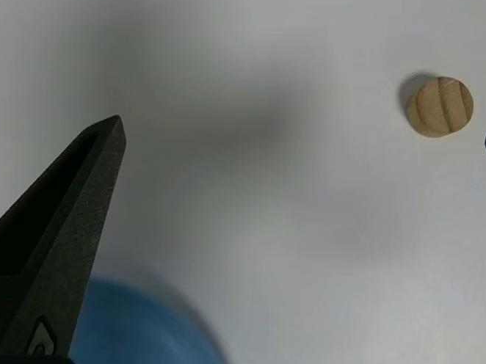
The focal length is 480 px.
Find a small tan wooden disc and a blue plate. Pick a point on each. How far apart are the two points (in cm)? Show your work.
Small tan wooden disc: pixel (440, 106), depth ≈ 26.2 cm
Blue plate: pixel (143, 356), depth ≈ 26.9 cm
Gap in the image plane ≈ 21.7 cm
Depth gap = 26.9 − 26.2 = 0.7 cm
Distance = √(gap in the image plane² + depth gap²) = √(21.7² + 0.7²) = 21.7 cm
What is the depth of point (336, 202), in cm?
28.1
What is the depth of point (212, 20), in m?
0.30
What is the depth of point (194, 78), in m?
0.29
